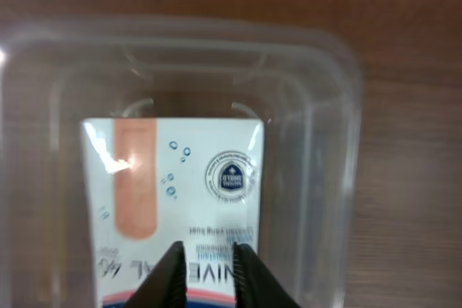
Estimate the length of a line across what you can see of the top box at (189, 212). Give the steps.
Physical span ≈ 7.5 cm
Edges: (89, 212), (258, 212)
Apparent span = 258 − 89 = 169 px
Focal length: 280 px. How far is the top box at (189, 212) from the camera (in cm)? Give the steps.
Depth = focal length × physical span / apparent span = 280 × 7.5 / 169 = 12.4 cm
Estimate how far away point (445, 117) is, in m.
0.203
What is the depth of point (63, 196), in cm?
20.1
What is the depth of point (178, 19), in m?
0.191
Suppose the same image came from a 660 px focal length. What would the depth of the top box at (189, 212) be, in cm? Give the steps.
Depth = focal length × physical span / apparent span = 660 × 7.5 / 169 = 29.3 cm
